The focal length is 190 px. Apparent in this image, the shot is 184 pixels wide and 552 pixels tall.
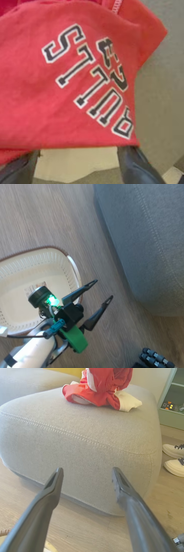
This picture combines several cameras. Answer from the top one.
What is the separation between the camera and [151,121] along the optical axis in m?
0.269

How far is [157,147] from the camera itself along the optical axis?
26.5cm

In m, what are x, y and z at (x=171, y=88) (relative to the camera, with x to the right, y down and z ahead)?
(0.120, -0.005, 0.293)

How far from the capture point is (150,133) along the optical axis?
0.265 m

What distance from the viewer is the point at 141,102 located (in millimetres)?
268

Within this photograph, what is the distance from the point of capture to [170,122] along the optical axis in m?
0.280

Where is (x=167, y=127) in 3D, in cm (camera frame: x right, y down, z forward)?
(10.9, 5.2, 27.6)

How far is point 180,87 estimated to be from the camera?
0.982 feet

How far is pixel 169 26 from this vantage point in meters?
0.312

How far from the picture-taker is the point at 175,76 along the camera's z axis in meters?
0.300

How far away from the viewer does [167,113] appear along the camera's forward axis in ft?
0.922
